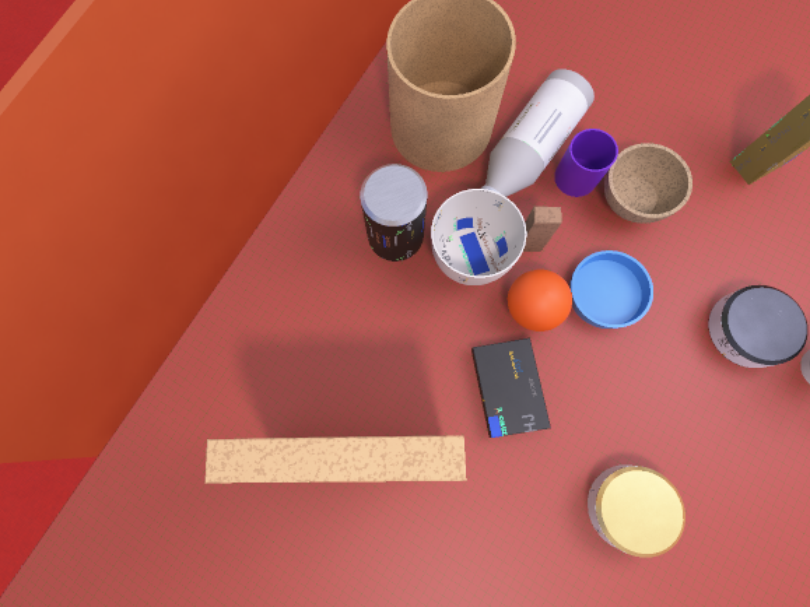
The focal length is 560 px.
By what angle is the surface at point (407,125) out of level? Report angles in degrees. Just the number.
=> 90
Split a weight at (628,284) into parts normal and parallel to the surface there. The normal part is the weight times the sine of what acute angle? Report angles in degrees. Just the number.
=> 89
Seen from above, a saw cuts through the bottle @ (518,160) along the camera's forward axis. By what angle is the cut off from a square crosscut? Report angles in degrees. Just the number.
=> 54
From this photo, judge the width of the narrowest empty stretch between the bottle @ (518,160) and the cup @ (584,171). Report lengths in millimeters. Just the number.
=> 9
